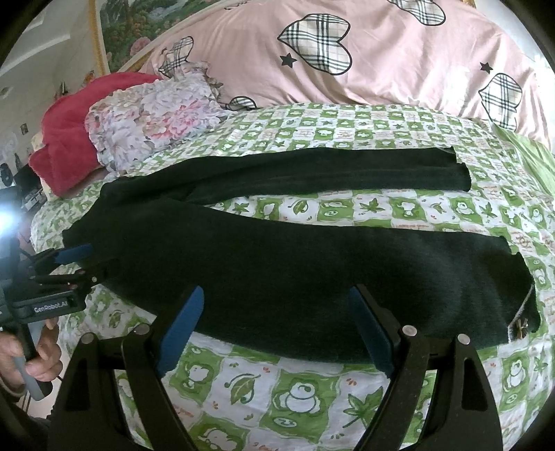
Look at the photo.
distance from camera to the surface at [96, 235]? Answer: Roughly 28.8 centimeters
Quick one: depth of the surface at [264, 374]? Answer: Roughly 11.8 centimeters
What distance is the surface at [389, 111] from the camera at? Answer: Roughly 41.8 centimeters
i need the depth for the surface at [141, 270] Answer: Roughly 20.7 centimeters
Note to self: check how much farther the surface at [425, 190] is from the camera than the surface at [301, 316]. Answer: Roughly 8.0 centimeters
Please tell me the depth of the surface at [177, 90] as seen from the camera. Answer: Roughly 51.8 centimeters
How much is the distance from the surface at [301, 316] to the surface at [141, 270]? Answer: Roughly 18.6 centimeters
